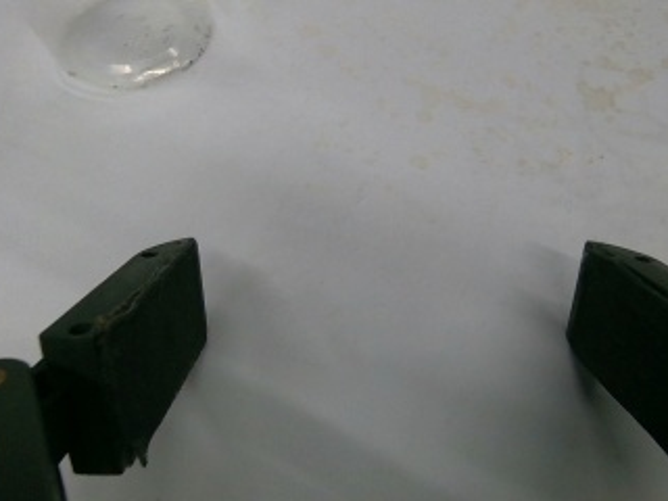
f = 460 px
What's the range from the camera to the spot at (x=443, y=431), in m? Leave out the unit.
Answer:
0.093
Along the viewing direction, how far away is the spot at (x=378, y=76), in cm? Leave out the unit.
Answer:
13.8
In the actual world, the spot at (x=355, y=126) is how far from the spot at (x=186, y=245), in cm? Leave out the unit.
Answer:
6.5
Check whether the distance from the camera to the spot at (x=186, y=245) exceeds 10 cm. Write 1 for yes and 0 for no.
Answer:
0
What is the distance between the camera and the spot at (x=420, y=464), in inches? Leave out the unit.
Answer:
3.6
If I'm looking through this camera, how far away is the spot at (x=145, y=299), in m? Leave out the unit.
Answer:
0.069
